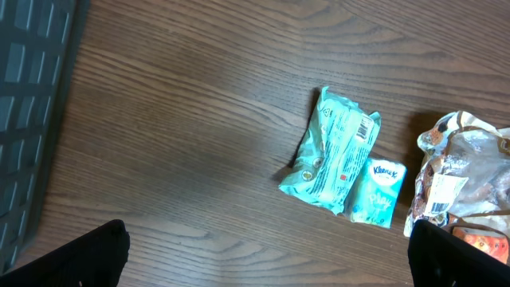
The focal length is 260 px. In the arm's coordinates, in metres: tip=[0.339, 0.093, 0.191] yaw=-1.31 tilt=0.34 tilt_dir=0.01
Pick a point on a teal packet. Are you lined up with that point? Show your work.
Teal packet: pixel (343, 131)
Spot straight below the gripper: (239, 152)
Gap right in the image ≈ 0.108 m
Gap up in the image ≈ 0.026 m
Image right, in the arm's axes = (cos(yaw), sin(yaw)) = (cos(-1.31), sin(-1.31)) = (0.258, -0.966)
Image up, in the arm's axes = (-sin(yaw), cos(yaw)) = (0.966, 0.258)
Move = gap right × image right + gap up × image up = 0.108 × (0.258, -0.966) + 0.026 × (0.966, 0.258) = (0.053, -0.098) m
Goal = tip + move = (0.339, 0.093) + (0.053, -0.098) = (0.392, -0.005) m
Length of the move = √(0.053² + (-0.098)²) = 0.111 m
Lined up (within 0.02 m)? 0.111 ≥ 0.02, so no
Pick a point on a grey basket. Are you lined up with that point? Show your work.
Grey basket: pixel (37, 48)
Spot straight below the gripper: (239, 152)
Gap right in the image ≈ -0.152 m
Gap up in the image ≈ 0.091 m
Image right, in the arm's axes = (cos(yaw), sin(yaw)) = (cos(-1.31), sin(-1.31)) = (0.258, -0.966)
Image up, in the arm's axes = (-sin(yaw), cos(yaw)) = (0.966, 0.258)
Move = gap right × image right + gap up × image up = -0.152 × (0.258, -0.966) + 0.091 × (0.966, 0.258) = (0.049, 0.170) m
Goal = tip + move = (0.339, 0.093) + (0.049, 0.170) = (0.388, 0.263) m
Length of the move = √(0.049² + 0.170²) = 0.177 m
Lined up (within 0.02 m)? 0.177 ≥ 0.02, so no
